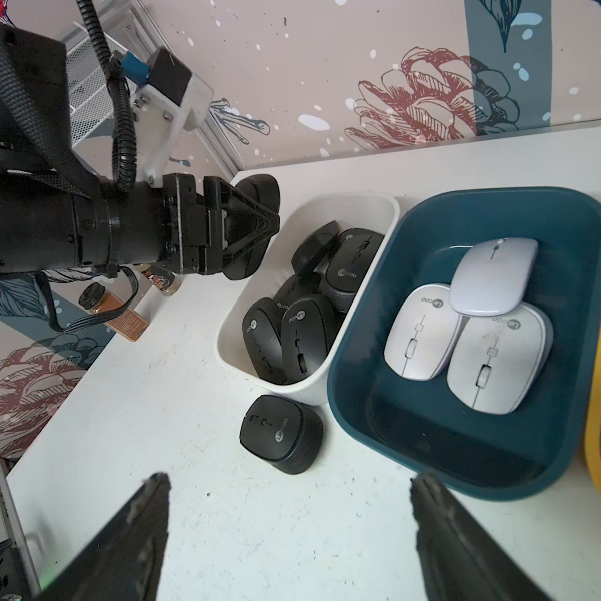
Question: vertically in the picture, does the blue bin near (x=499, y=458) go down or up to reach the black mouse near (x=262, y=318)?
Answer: up

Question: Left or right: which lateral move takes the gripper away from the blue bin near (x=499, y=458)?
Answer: left

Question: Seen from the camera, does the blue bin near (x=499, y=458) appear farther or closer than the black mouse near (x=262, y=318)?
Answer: closer

